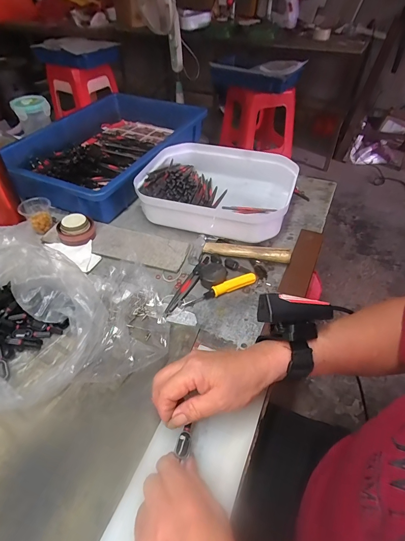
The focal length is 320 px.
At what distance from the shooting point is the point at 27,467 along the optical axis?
31.4 cm

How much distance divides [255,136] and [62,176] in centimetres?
168.7

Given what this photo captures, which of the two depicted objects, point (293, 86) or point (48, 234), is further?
point (293, 86)

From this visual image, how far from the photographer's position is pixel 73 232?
1.721ft

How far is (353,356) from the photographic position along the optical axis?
12.79 inches

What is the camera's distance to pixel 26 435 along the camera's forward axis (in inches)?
13.20

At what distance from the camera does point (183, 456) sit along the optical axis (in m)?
0.294

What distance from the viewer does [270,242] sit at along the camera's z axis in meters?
0.542

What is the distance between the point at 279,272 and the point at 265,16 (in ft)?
8.432

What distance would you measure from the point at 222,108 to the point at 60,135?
5.746 feet

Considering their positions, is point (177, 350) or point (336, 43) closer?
point (177, 350)

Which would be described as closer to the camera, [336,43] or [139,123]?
[139,123]

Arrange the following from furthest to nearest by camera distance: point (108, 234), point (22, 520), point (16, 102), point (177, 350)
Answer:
point (16, 102) → point (108, 234) → point (177, 350) → point (22, 520)

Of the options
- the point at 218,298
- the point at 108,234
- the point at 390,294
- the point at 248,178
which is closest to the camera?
the point at 218,298

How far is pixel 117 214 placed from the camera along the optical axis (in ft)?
1.952

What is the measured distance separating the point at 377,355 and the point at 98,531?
1.008 ft

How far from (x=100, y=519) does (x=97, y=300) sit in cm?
23.2

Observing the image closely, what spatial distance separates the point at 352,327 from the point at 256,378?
12.0 cm

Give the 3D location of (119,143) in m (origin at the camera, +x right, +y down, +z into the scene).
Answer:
(-0.194, -0.296, 0.747)

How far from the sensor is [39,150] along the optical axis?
0.689 m

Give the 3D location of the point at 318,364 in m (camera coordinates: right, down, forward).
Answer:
(0.117, 0.095, 0.321)

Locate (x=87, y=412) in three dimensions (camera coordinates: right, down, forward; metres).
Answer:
(-0.125, 0.155, 0.347)

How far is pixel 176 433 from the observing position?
30.6cm
